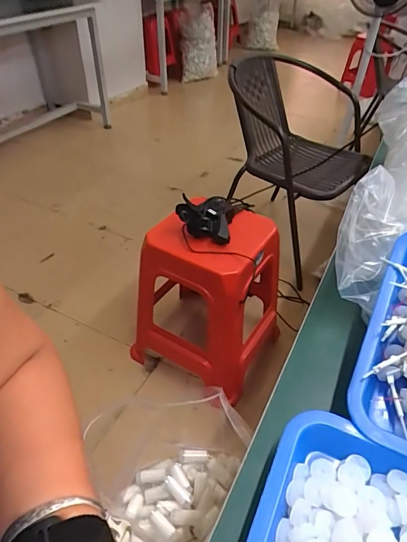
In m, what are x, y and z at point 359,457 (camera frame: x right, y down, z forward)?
(0.133, 0.159, 0.335)

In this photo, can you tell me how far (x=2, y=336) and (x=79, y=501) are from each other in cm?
13.8

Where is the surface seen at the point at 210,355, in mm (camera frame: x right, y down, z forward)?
(18, 235, 1096)

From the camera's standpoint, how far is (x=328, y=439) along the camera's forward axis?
1.132 feet

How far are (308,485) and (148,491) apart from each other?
1.322ft

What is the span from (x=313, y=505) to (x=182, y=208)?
772 mm

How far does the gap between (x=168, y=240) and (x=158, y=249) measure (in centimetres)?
3.4

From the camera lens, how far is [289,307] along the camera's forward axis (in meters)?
1.47

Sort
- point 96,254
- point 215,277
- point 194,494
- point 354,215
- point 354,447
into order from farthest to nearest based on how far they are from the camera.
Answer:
point 96,254, point 215,277, point 194,494, point 354,215, point 354,447

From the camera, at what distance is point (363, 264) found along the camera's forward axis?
0.48 meters

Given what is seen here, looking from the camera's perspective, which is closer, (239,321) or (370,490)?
(370,490)

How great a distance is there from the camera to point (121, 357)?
1.31m

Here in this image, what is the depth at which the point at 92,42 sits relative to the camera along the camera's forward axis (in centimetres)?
221.2

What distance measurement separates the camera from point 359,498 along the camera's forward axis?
0.996 feet

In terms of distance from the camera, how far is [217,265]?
97.2 cm

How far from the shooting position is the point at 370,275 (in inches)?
18.52

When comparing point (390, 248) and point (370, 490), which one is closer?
point (370, 490)

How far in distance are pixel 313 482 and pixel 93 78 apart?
2.56 m

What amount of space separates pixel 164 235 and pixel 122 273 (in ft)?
3.08

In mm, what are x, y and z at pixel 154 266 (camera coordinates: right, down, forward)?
(-130, -11, 1046)

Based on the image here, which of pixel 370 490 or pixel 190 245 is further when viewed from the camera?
pixel 190 245

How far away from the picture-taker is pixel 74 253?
2056 millimetres

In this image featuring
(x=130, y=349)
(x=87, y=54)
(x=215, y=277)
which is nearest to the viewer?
(x=215, y=277)
